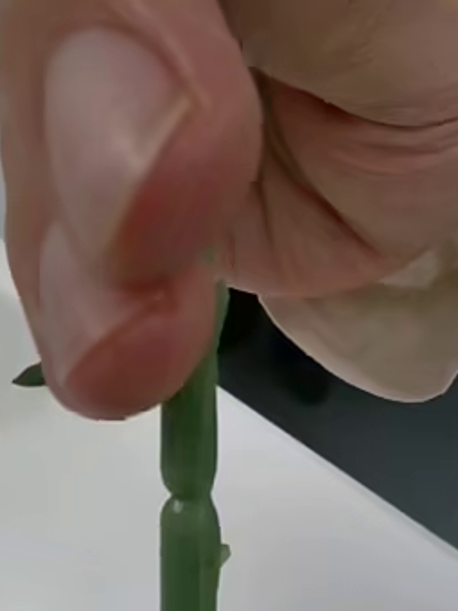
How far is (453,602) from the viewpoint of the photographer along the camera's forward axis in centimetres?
46.1

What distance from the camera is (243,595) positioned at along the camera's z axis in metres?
0.468

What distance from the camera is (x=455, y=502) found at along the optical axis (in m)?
1.516

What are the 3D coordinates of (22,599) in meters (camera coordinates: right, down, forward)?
(-0.139, 0.198, 0.466)

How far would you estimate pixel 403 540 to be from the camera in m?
0.506

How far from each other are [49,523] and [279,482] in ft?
0.588

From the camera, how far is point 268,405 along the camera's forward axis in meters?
1.826

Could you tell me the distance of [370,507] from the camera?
1.751 ft

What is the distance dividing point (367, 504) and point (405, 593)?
8.1 cm

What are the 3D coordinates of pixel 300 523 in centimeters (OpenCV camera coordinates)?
(5.2, 15.9, 52.1)

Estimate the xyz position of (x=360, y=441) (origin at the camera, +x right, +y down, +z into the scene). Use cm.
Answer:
(30.6, 31.9, 169.4)

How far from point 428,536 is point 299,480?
0.103 metres

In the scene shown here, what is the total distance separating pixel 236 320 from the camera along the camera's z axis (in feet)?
6.887

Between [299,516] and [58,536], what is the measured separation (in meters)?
0.178

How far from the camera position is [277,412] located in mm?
1795

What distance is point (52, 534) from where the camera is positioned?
0.515 m
